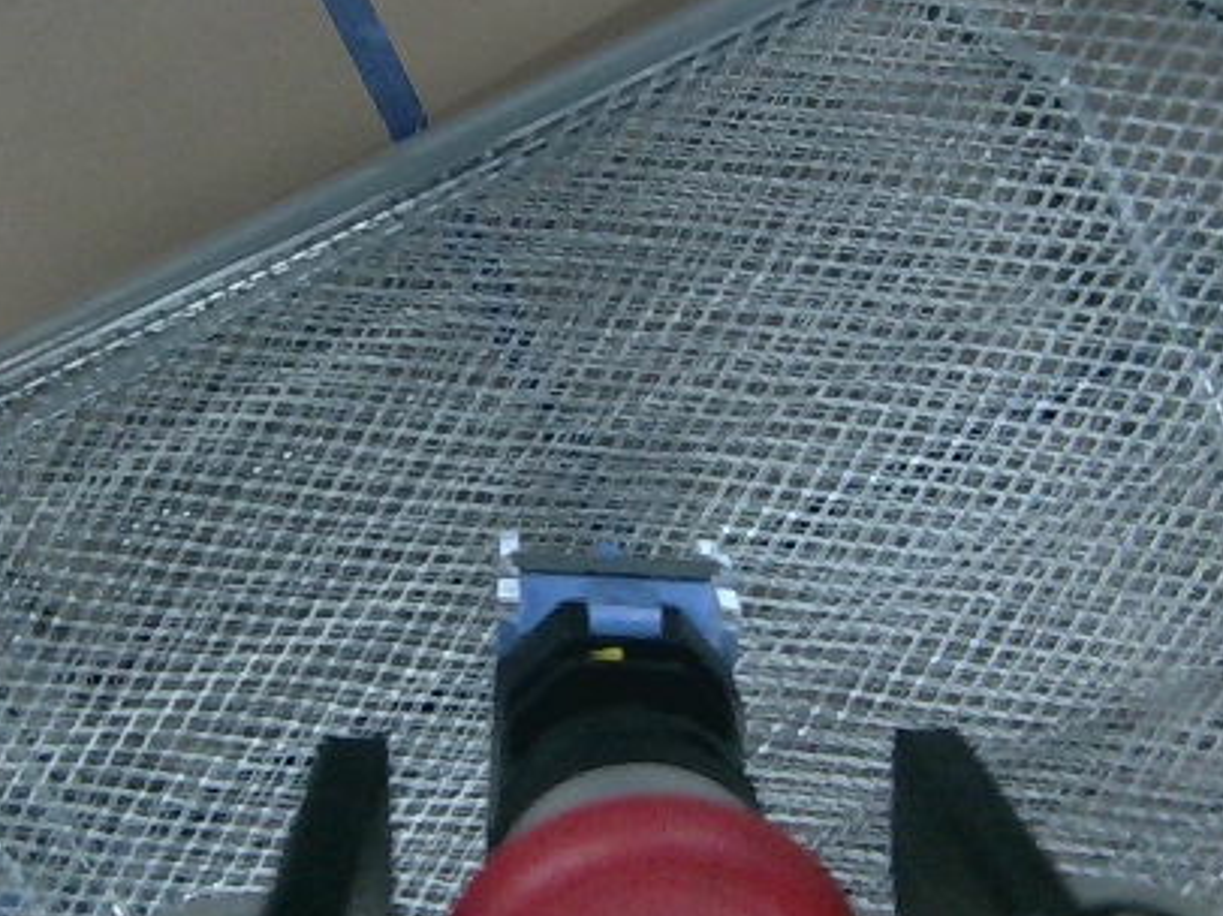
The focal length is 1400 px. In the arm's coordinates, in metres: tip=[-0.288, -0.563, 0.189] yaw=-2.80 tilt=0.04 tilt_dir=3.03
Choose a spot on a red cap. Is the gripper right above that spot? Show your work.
Red cap: at (640, 911)
Where the gripper would land: (639, 805)
Error right in the image ≈ -0.003 m
Error up in the image ≈ 0.006 m (as if seen from straight overhead; perspective puts the point's pixel below the landing spot)
Image right, in the arm's axes = (cos(yaw), sin(yaw)) = (cos(-2.80), sin(-2.80)) = (-0.942, -0.335)
Image up, in the arm's axes = (-sin(yaw), cos(yaw)) = (0.335, -0.942)
Move = error right × image right + error up × image up = -0.003 × (-0.942, -0.335) + 0.006 × (0.335, -0.942) = (0.005, -0.005) m
New position = tip + move = (-0.288, -0.563) + (0.005, -0.005) = (-0.283, -0.568) m
Length of the move = √(0.005² + (-0.005)²) = 0.007 m
Lined up (within 0.02 m)? 0.007 < 0.02, so yes
